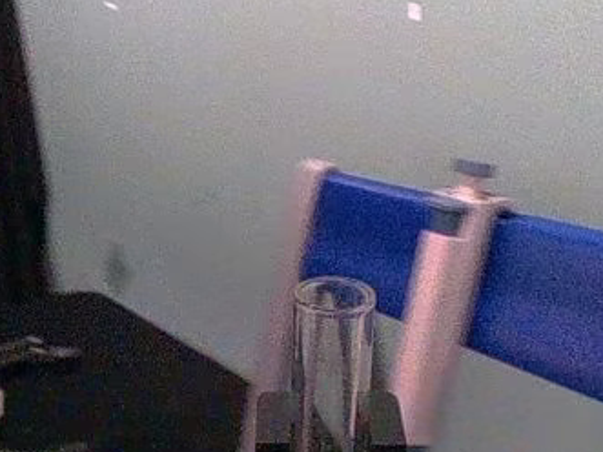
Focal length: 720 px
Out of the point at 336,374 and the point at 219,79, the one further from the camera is the point at 219,79.
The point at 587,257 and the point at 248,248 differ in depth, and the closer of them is the point at 587,257.
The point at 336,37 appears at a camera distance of 542 millimeters.
